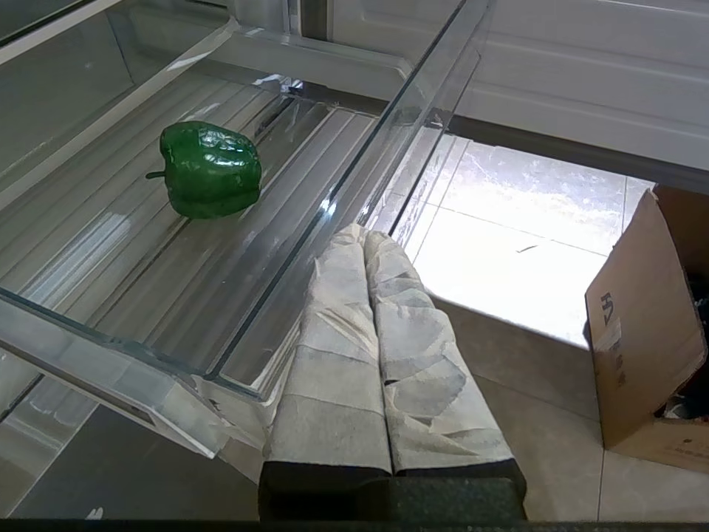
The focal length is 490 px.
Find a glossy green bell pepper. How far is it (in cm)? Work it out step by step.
Position in the image: (210, 170)
Edge pixels: (163, 158), (260, 191)
Apparent size = sqrt((260 - 163)^2 + (191 - 158)^2) = 102 px
Physical size: about 8.2 cm
Depth = focal length * physical size / apparent size = 490 * 8.2 / 102 = 39.4 cm
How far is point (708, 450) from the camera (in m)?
1.028
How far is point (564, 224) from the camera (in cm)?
164.0
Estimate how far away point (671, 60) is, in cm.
45.5
